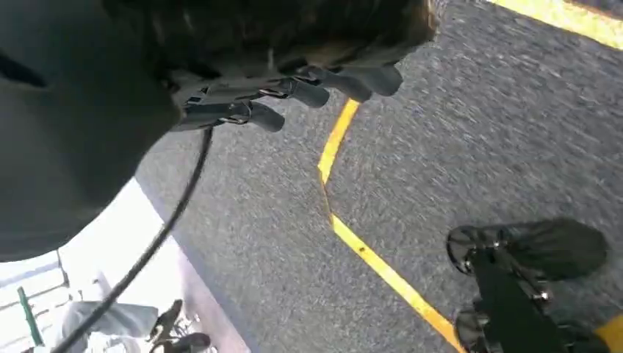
[request] Work out how far pixel 330,168 is from pixel 587,59. (in centimetres) Answer in JSON.
[reply] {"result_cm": 57.7}
[request] Work out how far pixel 479,176 is from pixel 620,128. (in centimetres) Answer in JSON.
[reply] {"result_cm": 21.3}
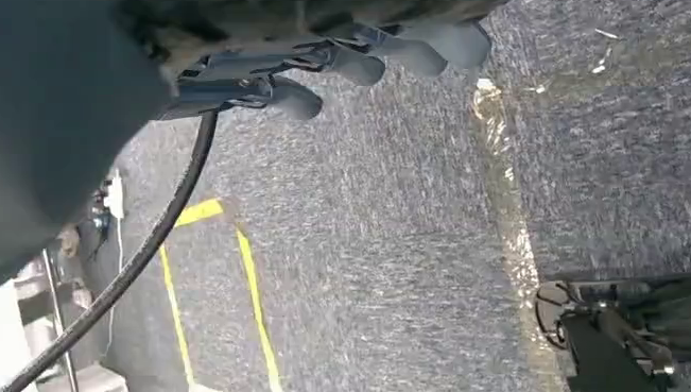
[request] Work out how far pixel 607,242 is from pixel 343,365. (in centimetres) Answer in JSON.
[reply] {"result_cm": 68.4}
[request] Work out how far pixel 626,41 is from pixel 530,157. (in centimetres) Answer in JSON.
[reply] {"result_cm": 19.0}
